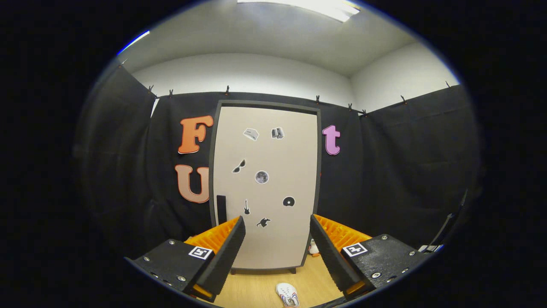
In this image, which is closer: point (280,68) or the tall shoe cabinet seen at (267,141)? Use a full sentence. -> For point (280,68) versus the tall shoe cabinet seen at (267,141), closer to the camera is the tall shoe cabinet seen at (267,141).
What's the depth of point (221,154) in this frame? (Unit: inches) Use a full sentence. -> The estimated depth of point (221,154) from the camera is 17.6 inches.
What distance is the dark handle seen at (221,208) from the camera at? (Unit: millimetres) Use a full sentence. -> Along the camera's viewing axis, the dark handle seen at (221,208) is 408 millimetres out.
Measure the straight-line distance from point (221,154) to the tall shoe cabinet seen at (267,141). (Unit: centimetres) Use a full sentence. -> Between point (221,154) and the tall shoe cabinet seen at (267,141), the distance is 16.5 centimetres.
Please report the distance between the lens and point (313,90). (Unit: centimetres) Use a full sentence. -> In this image, the depth of point (313,90) is roughly 148.9 centimetres.
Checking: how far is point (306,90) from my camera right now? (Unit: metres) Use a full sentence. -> In camera coordinates, point (306,90) has a depth of 1.466 metres.
